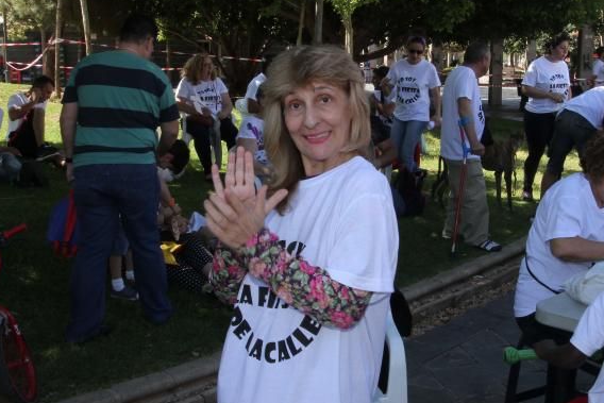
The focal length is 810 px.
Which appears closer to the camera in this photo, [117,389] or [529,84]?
[117,389]

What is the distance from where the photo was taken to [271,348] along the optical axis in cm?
193

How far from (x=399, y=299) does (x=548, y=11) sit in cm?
1586

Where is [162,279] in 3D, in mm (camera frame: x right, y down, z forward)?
(-860, 480, 5071)

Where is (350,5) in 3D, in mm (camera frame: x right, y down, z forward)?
(787, -3163, 13078)

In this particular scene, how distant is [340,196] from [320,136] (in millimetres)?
186

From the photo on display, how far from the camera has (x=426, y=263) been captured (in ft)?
22.1

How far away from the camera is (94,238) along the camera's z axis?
462 centimetres

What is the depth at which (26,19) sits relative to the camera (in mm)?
24244

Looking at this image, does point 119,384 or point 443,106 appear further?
point 443,106

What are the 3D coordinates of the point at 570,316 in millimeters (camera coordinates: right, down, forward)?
(991, 424, 2932)

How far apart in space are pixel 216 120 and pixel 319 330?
303 inches

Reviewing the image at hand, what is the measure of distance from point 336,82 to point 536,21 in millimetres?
16652

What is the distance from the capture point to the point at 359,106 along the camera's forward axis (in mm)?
2075

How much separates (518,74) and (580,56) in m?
17.5

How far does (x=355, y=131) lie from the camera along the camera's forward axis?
6.75ft

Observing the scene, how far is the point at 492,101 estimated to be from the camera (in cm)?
2289

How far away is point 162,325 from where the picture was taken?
5082 millimetres

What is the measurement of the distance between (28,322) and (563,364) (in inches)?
137

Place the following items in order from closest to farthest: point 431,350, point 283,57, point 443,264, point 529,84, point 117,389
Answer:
point 283,57 < point 117,389 < point 431,350 < point 443,264 < point 529,84

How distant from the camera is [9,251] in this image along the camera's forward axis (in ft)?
20.0

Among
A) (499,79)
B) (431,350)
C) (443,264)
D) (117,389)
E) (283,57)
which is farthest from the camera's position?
(499,79)

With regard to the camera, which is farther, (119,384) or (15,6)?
(15,6)
